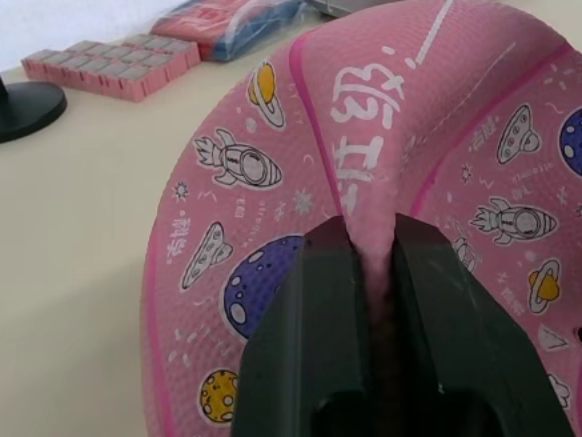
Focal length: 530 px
(1) If I'm looking through this camera, how far away is the pink hat at 448,164? Report lengths in meters. Round it.
Solution: 0.13
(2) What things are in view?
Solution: Pink printed fabric item, black gripper fingers, pink block with grey squares, red and blue plastic packet, round black base, table
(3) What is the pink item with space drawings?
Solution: A fabric hat or cap
(4) Tell me how far into the scene pixel 208,425 sits, measured from the camera. Report lengths in meters. Round it.
Solution: 0.10
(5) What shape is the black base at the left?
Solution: The black base is round, like a flat disc.
(6) Is pixel 497,209 more distant from the camera than 0.3 m? (yes/no)
Solution: no
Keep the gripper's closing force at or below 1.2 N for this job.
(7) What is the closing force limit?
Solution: The closing force limit is 1.2 N.
